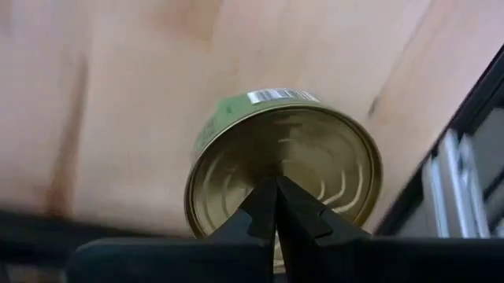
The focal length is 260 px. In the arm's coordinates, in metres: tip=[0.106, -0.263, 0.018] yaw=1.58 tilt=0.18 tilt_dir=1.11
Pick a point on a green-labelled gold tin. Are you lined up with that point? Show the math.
Green-labelled gold tin: at (285, 170)
Where the gripper would land: (262, 155)
Gap right in the image ≈ 0.005 m
Gap up in the image ≈ 0.006 m (measured parallel to the ground, though from here the point appears below the landing spot)
Image right, in the arm's axes = (cos(yaw), sin(yaw)) = (cos(1.58), sin(1.58)) = (-0.009, 1.000)
Image up, in the arm's axes = (-sin(yaw), cos(yaw)) = (-1.000, -0.009)
Move = gap right × image right + gap up × image up = 0.005 × (-0.009, 1.000) + 0.006 × (-1.000, -0.009) = (-0.006, 0.005) m
Target = tip + move = (0.106, -0.263) + (-0.006, 0.005) = (0.100, -0.258) m
Length of the move = √((-0.006)² + 0.005²) = 0.008 m
Lined up (within 0.02 m)? 0.008 < 0.02, so yes
